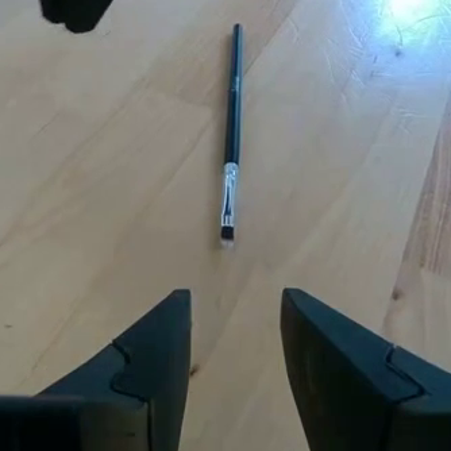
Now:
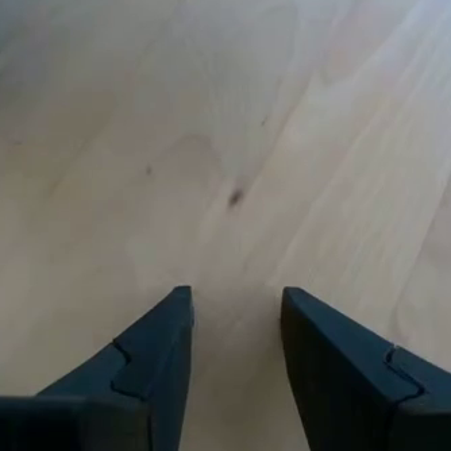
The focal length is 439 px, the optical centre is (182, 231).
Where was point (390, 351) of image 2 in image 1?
on the gripper
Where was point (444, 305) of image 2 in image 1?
out of view
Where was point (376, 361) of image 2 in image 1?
on the gripper
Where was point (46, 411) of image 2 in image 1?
on the gripper
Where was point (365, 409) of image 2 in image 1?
on the gripper
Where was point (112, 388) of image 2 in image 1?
on the gripper
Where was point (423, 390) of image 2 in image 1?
on the gripper
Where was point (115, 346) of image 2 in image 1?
on the gripper
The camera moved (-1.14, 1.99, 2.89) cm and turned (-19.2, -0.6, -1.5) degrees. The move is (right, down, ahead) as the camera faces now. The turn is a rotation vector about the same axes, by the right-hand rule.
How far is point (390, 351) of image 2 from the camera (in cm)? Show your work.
Match in image 1: it moves with the camera, so can't triangulate
Depth ≈ 7.0 cm
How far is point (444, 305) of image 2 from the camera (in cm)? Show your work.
Match in image 1: out of view, so can't triangulate
Depth ≈ 10.0 cm
